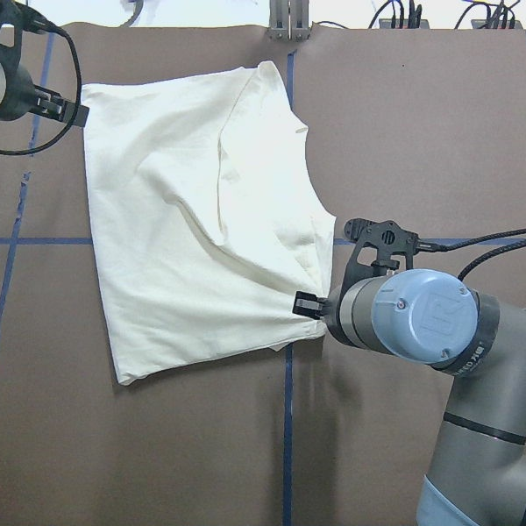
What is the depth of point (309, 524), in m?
0.761
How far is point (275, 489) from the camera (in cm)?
77.3
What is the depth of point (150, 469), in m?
0.786
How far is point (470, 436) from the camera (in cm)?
53.6
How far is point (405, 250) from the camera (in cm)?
65.1
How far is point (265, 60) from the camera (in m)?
1.004
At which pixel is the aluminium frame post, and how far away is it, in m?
(287, 19), 0.990 m
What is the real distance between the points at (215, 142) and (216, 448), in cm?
46.3
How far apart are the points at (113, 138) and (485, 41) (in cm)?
63.4
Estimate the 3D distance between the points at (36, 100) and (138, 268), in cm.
24.6
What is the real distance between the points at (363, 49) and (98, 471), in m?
0.778
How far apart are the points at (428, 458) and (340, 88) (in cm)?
60.1
